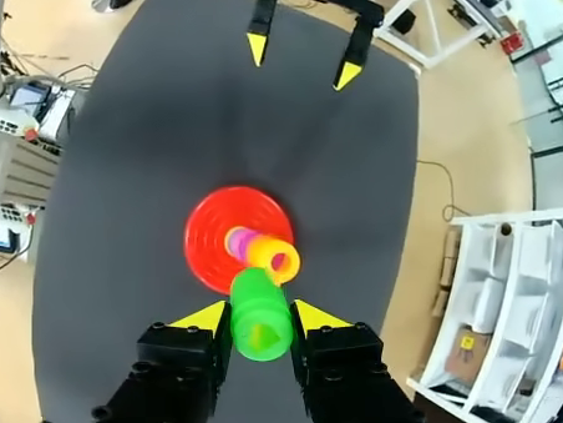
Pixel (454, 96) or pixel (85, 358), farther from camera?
pixel (454, 96)
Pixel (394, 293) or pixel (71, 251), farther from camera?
pixel (394, 293)
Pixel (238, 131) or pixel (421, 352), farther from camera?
pixel (421, 352)
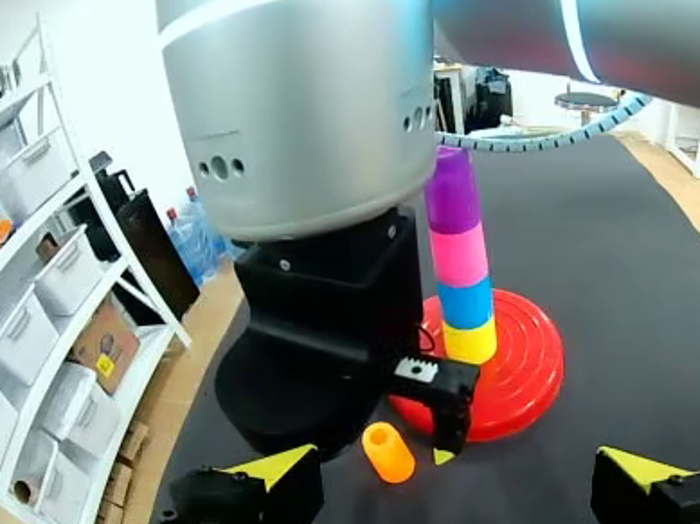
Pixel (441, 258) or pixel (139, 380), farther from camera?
pixel (139, 380)
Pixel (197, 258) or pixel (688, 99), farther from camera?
pixel (197, 258)
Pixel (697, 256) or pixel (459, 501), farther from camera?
pixel (697, 256)
